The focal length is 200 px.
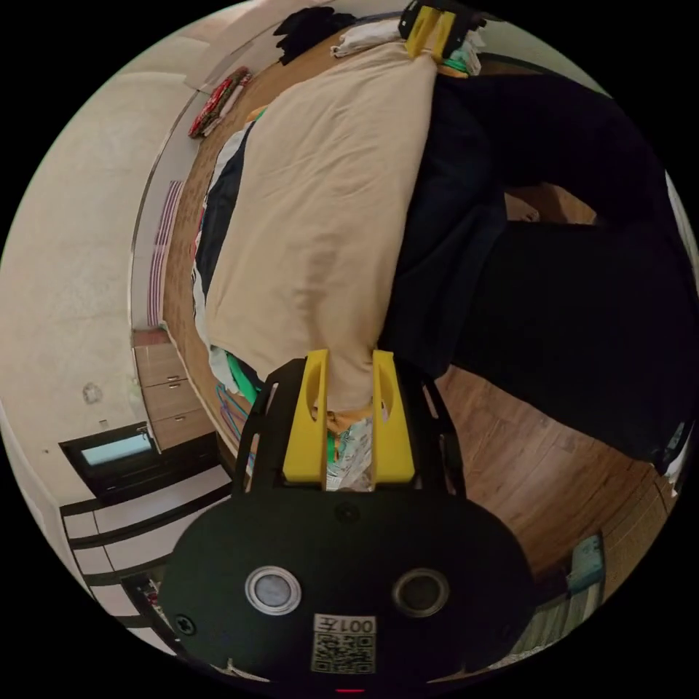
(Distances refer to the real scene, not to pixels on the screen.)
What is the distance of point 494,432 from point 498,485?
0.802 ft

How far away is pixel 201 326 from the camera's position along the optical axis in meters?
0.405

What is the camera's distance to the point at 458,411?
0.624m

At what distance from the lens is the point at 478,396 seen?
58.2 cm

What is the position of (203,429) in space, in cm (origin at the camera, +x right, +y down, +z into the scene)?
(-145.6, 71.5, 160.6)

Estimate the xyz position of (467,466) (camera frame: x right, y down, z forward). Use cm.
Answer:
(43.1, 41.6, 63.4)

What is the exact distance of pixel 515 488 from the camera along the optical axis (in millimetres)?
527

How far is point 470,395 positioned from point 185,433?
2.194 m

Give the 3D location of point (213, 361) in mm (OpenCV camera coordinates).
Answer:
(-278, 12, 354)

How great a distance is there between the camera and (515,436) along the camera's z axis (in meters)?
0.525

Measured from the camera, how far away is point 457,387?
61.4 centimetres

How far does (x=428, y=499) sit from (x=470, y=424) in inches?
27.58

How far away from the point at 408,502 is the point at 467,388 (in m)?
0.657

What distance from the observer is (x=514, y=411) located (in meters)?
0.524

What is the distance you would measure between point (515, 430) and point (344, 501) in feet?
2.461

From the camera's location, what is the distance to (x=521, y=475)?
1.689ft

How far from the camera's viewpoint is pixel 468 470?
2.076ft

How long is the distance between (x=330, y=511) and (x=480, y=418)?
0.711 meters
